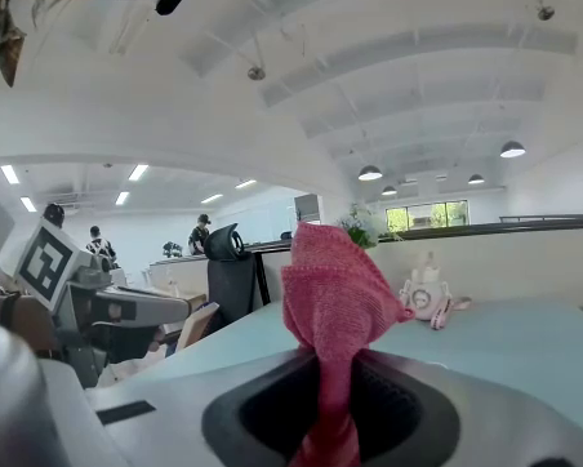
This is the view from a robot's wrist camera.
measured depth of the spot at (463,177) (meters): 4.30
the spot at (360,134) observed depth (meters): 4.18
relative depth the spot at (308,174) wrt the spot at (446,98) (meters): 2.20
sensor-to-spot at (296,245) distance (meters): 0.12
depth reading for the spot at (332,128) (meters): 4.12
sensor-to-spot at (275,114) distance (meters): 3.65
